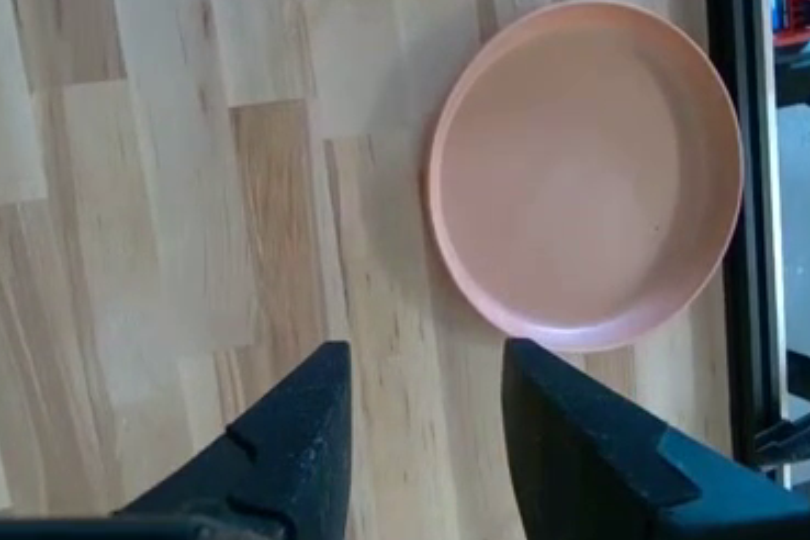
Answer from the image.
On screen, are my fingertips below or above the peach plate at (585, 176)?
Below.
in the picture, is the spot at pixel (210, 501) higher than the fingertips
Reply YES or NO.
NO.
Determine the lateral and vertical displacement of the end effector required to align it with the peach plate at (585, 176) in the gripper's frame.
4.4 in right, 1.8 in down.
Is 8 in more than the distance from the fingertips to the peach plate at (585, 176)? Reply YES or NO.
NO.
